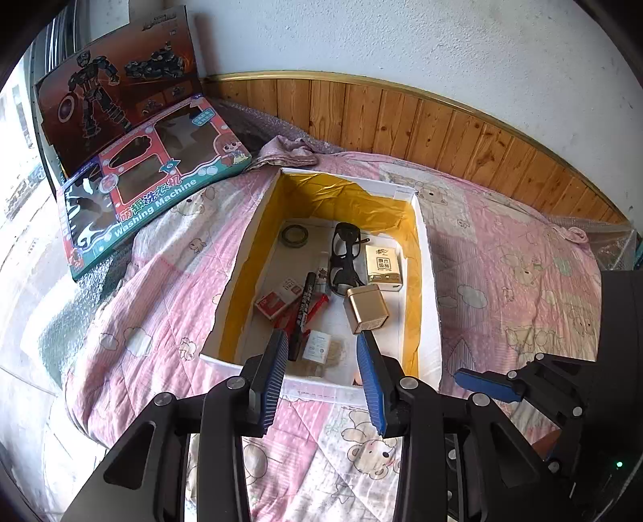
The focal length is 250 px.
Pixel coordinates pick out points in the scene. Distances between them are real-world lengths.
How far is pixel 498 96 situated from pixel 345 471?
802mm

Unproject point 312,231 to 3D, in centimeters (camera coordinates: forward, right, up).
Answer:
(44.6, -1.5, 7.4)

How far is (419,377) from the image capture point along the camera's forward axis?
236 mm

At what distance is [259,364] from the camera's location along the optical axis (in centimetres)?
9.2

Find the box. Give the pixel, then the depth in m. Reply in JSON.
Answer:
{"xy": [425, 257], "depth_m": 0.285}

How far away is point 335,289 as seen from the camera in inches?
14.19

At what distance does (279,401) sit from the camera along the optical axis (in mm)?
282

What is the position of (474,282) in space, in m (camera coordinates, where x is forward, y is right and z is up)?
(0.405, 0.292, -0.018)

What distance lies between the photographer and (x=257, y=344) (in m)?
0.32

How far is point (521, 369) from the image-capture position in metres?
0.12

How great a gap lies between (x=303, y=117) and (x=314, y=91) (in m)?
0.09

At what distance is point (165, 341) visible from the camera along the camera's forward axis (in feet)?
1.02

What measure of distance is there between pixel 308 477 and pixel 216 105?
0.83 metres

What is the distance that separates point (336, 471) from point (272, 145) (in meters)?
0.65

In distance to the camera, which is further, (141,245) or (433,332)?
(141,245)

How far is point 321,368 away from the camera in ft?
1.02

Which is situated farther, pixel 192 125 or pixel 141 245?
pixel 192 125
